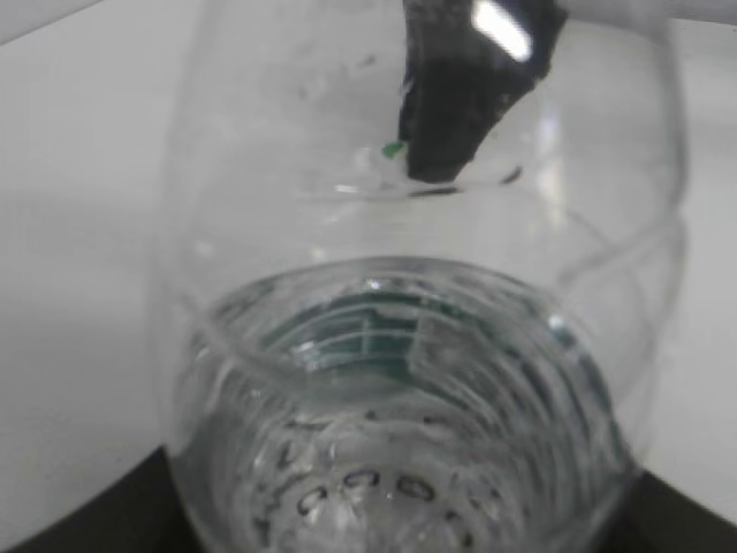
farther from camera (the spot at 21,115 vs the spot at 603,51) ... the spot at 603,51
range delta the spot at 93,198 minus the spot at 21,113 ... -64 mm
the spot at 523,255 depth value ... 254 mm
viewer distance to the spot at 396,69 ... 391 mm
